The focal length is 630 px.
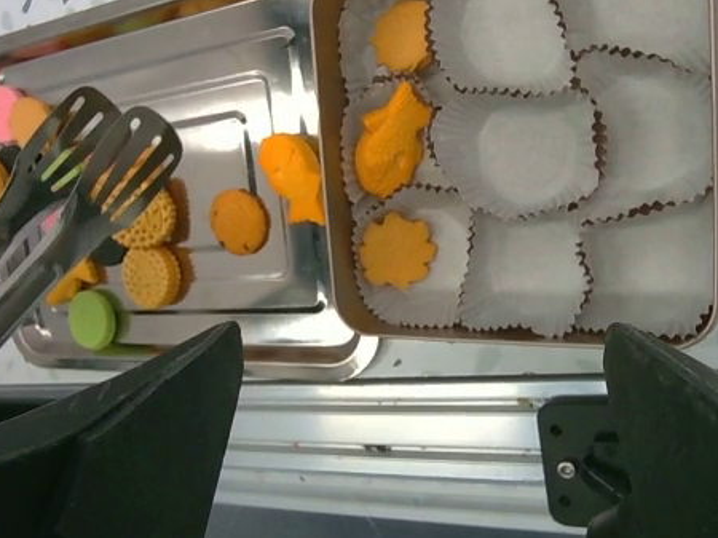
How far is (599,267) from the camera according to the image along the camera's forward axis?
0.996 feet

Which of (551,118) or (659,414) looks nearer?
(659,414)

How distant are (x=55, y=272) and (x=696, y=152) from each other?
29.6cm

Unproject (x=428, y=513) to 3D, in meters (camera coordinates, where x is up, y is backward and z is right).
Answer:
(-0.151, -0.385, 0.043)

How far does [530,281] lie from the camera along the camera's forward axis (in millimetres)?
328

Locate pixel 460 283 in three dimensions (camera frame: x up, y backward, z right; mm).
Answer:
(-8, -348, 57)

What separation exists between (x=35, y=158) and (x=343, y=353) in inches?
7.76

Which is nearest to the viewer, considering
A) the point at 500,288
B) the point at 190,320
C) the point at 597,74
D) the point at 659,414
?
the point at 659,414

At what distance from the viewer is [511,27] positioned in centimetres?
30.6

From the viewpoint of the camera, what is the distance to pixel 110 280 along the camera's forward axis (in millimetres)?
502

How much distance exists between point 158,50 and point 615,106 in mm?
307

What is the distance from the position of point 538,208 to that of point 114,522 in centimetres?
25.5

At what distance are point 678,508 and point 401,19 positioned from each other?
11.27 inches

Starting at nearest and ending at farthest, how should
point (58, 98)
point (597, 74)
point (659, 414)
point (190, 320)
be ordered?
1. point (659, 414)
2. point (597, 74)
3. point (190, 320)
4. point (58, 98)

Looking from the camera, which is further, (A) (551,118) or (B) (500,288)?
(B) (500,288)

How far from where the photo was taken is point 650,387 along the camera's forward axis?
4.42 inches

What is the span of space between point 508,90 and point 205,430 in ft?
0.738

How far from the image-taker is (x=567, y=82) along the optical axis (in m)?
0.286

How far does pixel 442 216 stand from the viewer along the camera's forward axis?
0.348 meters

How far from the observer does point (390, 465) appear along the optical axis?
396 millimetres

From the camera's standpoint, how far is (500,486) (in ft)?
1.178

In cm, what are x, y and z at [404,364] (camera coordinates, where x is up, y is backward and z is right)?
(-5.8, -38.3, 2.8)

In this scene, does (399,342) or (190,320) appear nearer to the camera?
(399,342)
